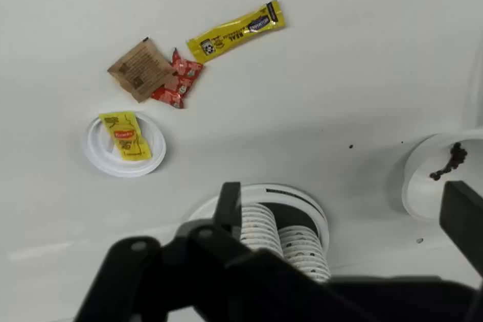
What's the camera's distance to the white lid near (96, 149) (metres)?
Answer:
0.459 m
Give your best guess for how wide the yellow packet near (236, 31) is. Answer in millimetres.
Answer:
27 mm
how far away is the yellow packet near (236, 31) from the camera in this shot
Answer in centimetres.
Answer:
40.4 cm
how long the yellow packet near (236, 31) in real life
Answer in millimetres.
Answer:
110 mm
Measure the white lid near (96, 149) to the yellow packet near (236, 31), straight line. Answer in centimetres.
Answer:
22.5 cm
